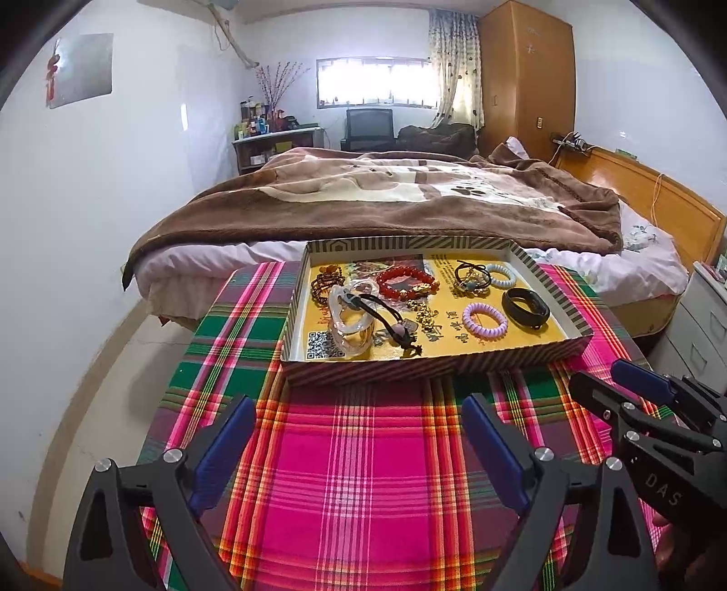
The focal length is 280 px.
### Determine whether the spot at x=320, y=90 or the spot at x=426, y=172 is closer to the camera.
the spot at x=426, y=172

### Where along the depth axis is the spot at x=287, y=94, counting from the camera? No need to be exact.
2.0m

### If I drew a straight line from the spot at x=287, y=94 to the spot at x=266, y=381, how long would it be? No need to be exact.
2.8m

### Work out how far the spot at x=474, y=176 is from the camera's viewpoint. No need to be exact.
1.2m

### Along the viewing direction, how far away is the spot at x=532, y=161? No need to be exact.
1.4m

